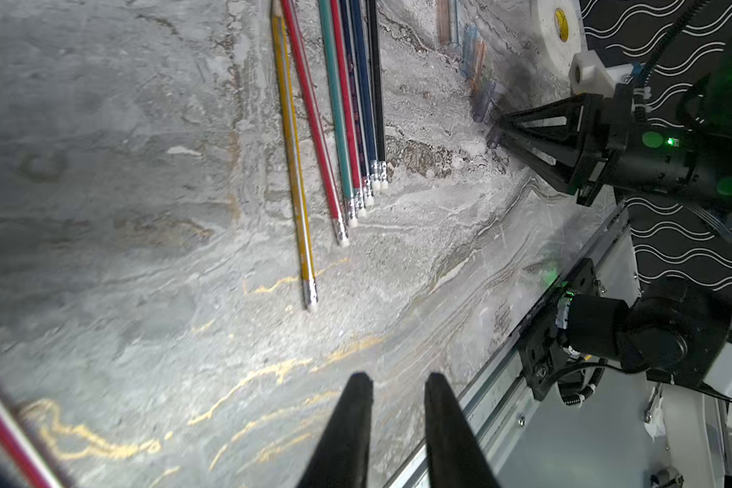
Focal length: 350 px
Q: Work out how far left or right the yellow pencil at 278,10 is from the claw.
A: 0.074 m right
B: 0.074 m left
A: B
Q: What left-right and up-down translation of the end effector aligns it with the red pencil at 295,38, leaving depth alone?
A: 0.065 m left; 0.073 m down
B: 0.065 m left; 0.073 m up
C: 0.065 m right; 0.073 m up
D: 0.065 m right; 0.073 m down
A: B
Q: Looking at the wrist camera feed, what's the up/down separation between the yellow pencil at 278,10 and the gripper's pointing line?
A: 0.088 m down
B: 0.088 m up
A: B
